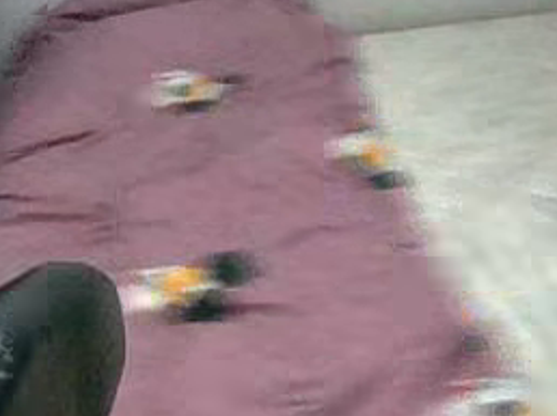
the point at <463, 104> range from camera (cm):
114
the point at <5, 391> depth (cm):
7
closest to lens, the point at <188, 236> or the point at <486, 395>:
point at <486, 395>
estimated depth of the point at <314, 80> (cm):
117
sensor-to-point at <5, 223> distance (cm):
93
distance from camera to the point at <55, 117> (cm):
111
